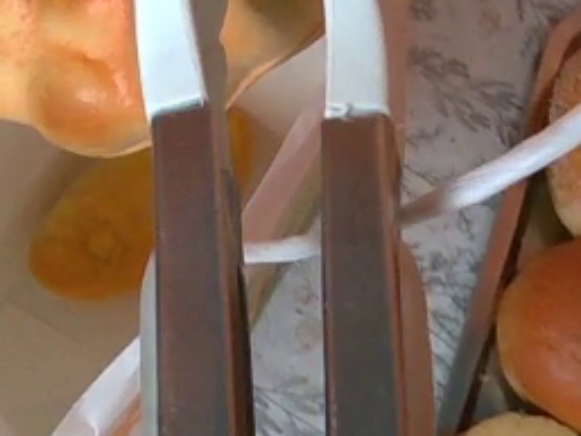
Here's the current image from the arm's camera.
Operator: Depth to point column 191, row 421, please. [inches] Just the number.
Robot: 3.3
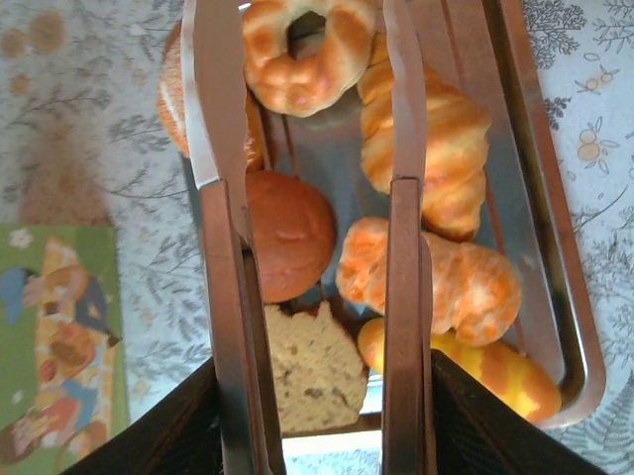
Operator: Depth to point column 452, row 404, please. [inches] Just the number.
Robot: 2.8
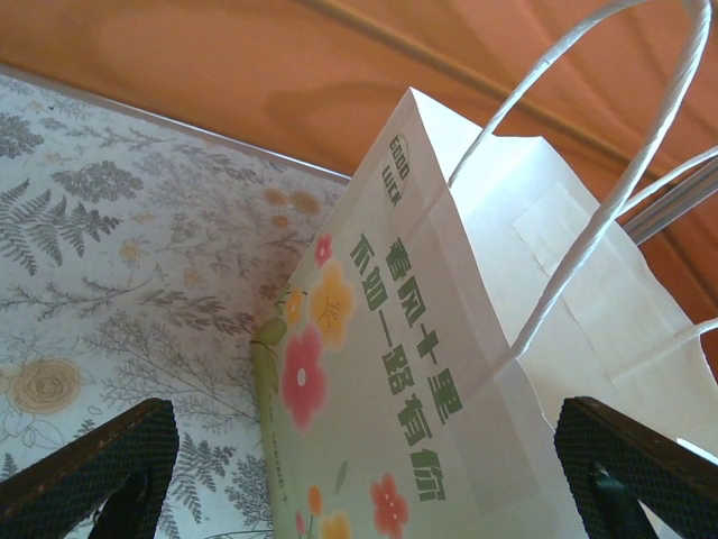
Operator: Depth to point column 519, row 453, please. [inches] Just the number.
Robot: 5.5
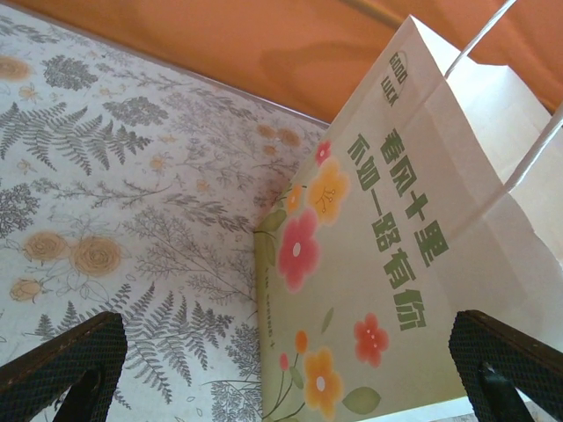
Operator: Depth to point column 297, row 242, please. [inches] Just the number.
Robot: 11.7
